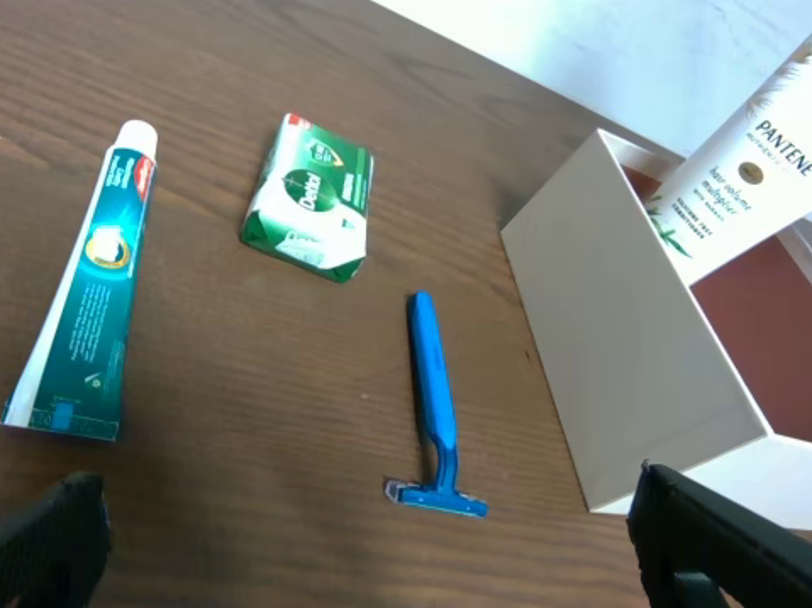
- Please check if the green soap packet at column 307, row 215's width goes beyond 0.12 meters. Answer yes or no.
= no
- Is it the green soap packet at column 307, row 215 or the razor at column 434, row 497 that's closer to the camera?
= razor
